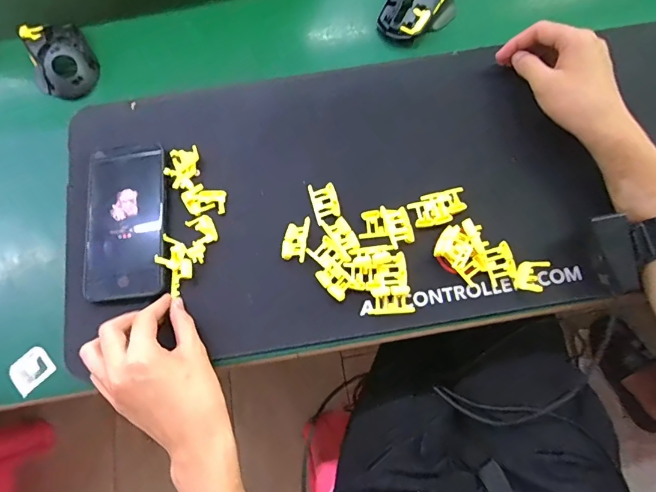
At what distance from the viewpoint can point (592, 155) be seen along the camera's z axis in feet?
1.36

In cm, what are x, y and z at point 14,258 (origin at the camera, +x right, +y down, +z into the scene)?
(-33.1, 1.2, 44.0)

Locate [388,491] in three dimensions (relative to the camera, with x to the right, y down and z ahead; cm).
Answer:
(6.5, 26.4, 45.4)

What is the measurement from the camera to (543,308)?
406mm

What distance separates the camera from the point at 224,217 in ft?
1.42

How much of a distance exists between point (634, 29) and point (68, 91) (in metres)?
0.67

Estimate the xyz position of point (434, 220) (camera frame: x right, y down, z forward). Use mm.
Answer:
(107, -26, 420)

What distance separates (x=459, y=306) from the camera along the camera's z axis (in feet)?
1.33

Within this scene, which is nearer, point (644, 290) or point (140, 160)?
point (644, 290)

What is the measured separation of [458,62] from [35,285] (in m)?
0.51

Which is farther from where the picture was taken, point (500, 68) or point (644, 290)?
point (500, 68)

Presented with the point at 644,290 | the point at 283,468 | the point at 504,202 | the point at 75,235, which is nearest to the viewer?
the point at 644,290

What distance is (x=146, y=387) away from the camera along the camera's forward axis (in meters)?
0.33

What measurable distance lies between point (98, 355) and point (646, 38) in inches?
26.58

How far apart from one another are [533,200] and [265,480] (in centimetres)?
90.8

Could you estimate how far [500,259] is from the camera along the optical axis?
1.351ft

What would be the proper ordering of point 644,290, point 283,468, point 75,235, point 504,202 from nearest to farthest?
point 644,290, point 75,235, point 504,202, point 283,468

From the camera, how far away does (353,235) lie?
0.42 m

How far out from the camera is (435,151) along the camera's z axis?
49.4cm

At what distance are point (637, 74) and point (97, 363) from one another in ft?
2.27

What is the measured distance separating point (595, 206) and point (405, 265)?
21.2 cm

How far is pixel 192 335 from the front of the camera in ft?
1.25
